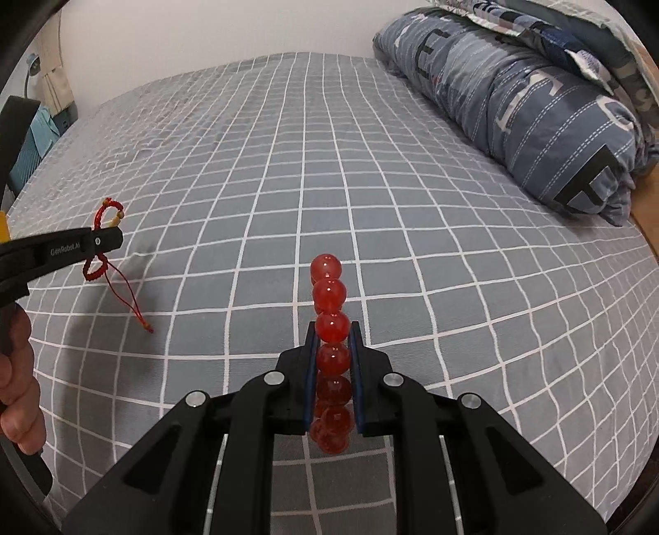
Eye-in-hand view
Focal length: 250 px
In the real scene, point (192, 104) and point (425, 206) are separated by 67.0 cm, point to point.
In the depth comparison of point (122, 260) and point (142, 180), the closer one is point (122, 260).
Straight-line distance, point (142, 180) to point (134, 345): 29.2 cm.
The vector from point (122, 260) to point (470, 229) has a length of 37.1 cm.
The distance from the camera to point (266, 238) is 22.4 cm.
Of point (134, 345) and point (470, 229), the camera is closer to point (134, 345).
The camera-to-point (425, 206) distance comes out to 26.5 cm.
